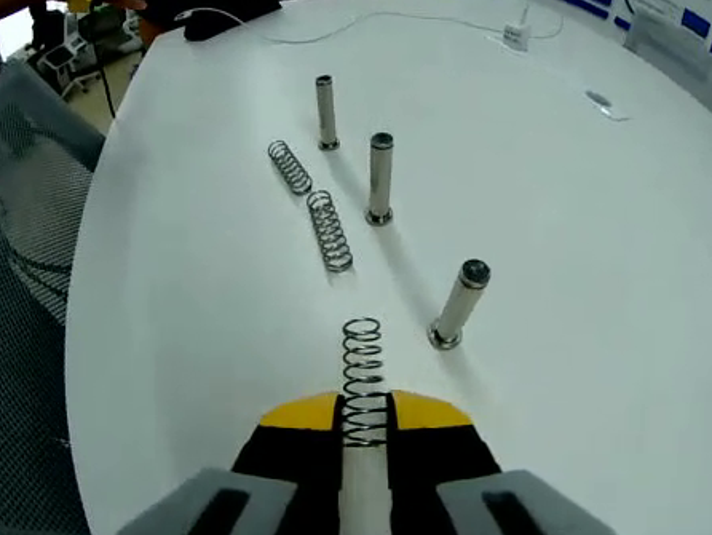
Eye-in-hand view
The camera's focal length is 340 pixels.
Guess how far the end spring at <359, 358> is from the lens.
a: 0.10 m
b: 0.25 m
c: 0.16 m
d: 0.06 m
c: 0.16 m

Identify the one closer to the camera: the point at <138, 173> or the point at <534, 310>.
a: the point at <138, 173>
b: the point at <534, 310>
b: the point at <534, 310>

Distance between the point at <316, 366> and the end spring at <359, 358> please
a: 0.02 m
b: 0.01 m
a: 0.02 m

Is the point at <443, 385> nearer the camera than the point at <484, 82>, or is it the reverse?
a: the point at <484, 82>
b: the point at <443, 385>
b: the point at <443, 385>

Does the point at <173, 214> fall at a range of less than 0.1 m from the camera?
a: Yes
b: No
b: No

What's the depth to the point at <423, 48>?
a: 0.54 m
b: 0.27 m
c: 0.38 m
c: 0.38 m

